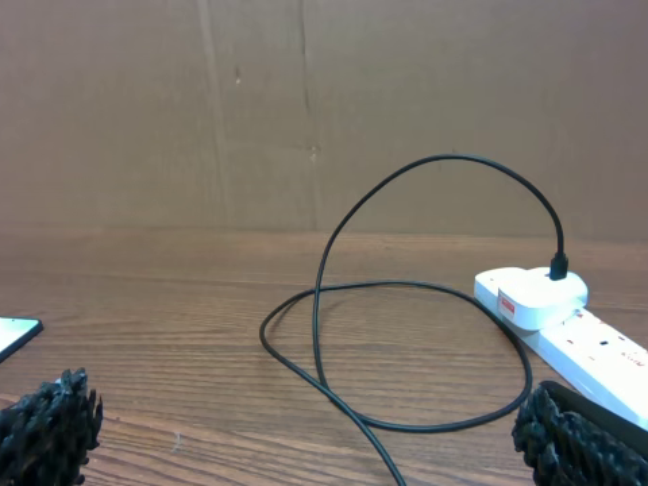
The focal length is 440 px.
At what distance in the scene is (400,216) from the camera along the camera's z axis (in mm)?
631

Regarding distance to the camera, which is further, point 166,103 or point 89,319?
point 166,103

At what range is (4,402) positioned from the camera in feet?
1.224

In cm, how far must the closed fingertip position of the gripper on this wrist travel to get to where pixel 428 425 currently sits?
25.9

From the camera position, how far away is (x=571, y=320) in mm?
379

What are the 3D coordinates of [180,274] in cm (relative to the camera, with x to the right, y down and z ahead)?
(-18.8, 4.1, 57.0)

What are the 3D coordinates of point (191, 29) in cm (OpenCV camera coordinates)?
(-18.3, -29.6, 59.7)

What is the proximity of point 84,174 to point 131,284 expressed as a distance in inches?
11.61

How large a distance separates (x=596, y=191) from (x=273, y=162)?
0.433 meters

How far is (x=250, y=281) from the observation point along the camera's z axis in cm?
53.7

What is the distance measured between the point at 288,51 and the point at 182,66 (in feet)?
0.525

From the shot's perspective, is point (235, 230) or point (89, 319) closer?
point (89, 319)

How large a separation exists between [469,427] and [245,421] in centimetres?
16.7

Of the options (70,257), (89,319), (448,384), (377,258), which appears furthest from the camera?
(70,257)

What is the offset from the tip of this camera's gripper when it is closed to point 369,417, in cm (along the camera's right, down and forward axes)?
(3.5, 9.7, 23.5)

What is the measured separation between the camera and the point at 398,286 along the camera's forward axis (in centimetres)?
50.3

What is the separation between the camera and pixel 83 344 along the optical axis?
17.36 inches

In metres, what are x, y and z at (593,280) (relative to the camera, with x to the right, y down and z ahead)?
(0.298, 0.041, 0.486)

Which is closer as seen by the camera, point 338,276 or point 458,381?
point 458,381

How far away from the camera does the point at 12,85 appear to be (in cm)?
70.2

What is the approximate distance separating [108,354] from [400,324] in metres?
0.288

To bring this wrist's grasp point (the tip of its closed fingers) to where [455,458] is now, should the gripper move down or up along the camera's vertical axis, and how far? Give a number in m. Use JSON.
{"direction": "down", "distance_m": 0.111}

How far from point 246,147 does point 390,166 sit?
8.43 inches

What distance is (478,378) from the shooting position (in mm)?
361

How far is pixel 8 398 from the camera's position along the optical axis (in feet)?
1.234

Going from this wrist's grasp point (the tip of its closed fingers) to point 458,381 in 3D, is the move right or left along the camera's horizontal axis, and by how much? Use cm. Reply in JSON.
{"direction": "right", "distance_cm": 11.1}

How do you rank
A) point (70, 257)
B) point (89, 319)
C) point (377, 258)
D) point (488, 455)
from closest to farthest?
point (488, 455)
point (89, 319)
point (377, 258)
point (70, 257)
